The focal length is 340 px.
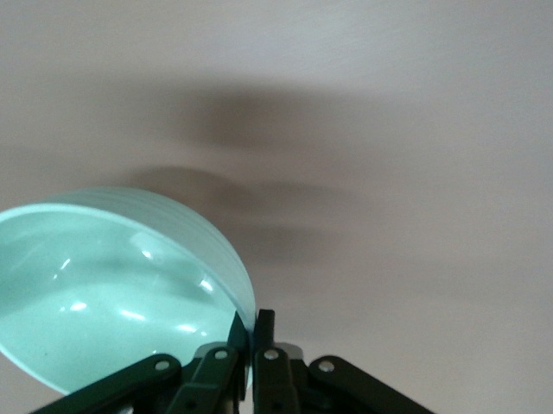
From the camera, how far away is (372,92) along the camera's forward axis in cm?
20.3

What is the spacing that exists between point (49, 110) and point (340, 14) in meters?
0.188

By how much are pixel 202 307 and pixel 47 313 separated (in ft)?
0.261

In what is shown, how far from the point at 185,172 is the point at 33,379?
23.6cm

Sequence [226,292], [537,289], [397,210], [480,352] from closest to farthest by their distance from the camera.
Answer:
[226,292], [397,210], [537,289], [480,352]

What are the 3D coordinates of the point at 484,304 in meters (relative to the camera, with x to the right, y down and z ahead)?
(0.162, 0.075, 0.260)

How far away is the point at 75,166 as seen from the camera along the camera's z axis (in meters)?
0.223

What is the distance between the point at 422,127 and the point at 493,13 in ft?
0.230

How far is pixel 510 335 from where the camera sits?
272 mm

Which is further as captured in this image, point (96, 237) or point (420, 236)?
point (420, 236)

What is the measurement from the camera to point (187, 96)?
205 mm

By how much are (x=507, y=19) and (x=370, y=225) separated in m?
0.144

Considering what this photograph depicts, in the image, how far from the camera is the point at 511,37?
0.625ft

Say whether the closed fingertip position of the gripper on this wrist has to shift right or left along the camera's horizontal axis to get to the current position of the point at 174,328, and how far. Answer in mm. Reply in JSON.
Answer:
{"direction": "left", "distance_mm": 51}

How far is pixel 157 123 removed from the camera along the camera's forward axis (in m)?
0.212

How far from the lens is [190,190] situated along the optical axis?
228 mm

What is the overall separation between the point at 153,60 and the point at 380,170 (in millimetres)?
157

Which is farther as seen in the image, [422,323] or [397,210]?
[422,323]

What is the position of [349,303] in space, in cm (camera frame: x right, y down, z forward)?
(5.6, 7.5, 26.2)

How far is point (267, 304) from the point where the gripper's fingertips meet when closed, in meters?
0.101

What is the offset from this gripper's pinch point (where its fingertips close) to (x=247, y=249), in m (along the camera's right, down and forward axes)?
(-0.012, -0.029, 0.082)

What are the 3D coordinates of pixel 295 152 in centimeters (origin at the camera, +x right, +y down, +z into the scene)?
(1.1, -3.7, 21.8)

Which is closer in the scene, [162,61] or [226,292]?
[226,292]

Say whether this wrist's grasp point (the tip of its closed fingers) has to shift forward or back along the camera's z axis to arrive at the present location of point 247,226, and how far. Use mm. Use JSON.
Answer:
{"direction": "forward", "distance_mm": 74}

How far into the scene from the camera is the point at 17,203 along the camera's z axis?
9.21 inches

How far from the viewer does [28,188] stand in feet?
0.753

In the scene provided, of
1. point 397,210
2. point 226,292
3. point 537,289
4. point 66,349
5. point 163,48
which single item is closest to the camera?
point 226,292
